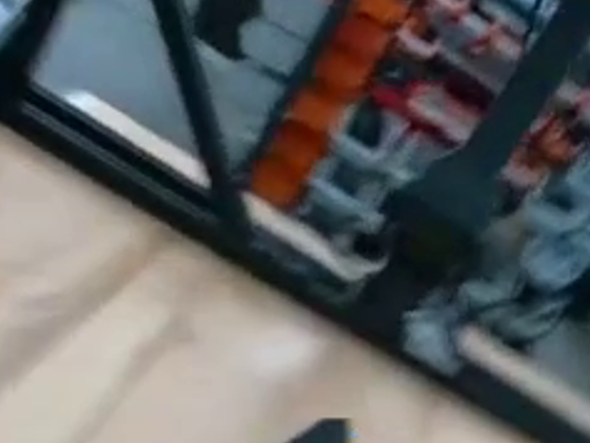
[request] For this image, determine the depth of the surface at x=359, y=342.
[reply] Somewhere near 0.669 m.
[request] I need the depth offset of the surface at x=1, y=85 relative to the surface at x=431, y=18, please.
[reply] -1.470 m, approximately.
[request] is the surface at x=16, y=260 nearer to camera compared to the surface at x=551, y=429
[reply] Yes.
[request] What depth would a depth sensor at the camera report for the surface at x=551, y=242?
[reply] Approximately 2.076 m.
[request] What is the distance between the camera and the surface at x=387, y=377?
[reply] It's roughly 0.637 m from the lens.
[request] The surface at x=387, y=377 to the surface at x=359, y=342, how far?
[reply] The distance is about 0.044 m.
